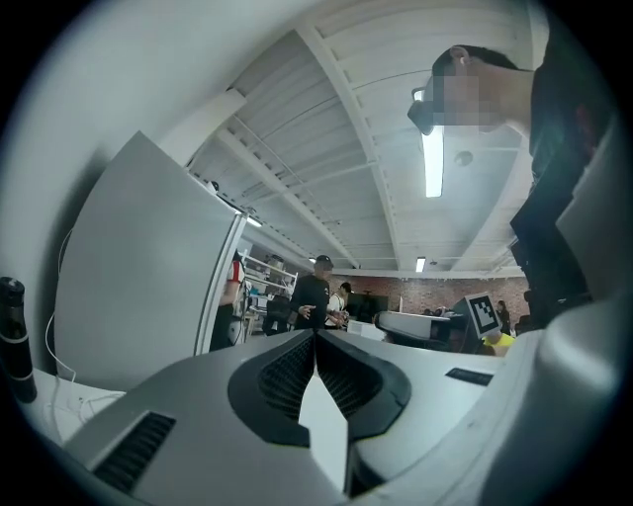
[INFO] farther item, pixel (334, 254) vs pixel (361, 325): Pixel (334, 254).
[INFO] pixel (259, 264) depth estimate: 12.8 ft.
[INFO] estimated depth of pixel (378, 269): 17.1 ft.
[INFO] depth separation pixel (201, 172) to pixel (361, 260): 8.9 ft.
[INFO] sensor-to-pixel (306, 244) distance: 15.7 ft.
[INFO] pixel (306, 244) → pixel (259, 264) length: 5.2 ft.
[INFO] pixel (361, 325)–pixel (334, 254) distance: 10.0 ft.
